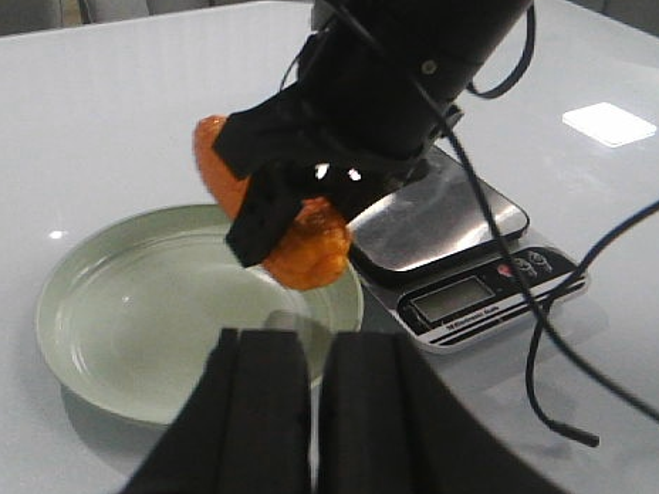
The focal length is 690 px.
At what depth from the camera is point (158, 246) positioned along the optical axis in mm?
493

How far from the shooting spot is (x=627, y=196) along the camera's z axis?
0.61m

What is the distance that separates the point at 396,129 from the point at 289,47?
1.817 feet

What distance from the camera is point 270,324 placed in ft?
1.47

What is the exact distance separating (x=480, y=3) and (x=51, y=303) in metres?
0.30

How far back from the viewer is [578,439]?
39.9 cm

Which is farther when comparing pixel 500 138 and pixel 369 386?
pixel 500 138

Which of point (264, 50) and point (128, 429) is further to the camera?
point (264, 50)

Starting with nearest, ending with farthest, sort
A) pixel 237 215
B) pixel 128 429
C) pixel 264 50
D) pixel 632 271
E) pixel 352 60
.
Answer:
pixel 352 60 < pixel 237 215 < pixel 128 429 < pixel 632 271 < pixel 264 50

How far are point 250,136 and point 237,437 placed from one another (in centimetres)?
23.5

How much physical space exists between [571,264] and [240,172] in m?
0.28

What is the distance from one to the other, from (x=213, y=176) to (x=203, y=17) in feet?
1.96

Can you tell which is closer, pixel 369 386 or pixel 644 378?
pixel 369 386

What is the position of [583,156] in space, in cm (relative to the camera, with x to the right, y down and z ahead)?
(23.8, -8.5, 65.9)

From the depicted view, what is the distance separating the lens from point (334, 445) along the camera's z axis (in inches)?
3.52

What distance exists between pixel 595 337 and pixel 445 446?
0.42 meters

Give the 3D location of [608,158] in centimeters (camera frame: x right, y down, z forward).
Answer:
(26.3, -8.4, 66.2)

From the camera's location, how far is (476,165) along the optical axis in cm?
63.6

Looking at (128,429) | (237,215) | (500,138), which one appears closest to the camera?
(237,215)

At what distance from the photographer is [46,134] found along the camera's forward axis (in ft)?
2.08

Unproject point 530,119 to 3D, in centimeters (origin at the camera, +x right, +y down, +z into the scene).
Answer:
(20.5, -13.0, 71.3)

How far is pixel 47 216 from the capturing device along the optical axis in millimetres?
536

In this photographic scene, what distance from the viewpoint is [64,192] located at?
0.56 meters
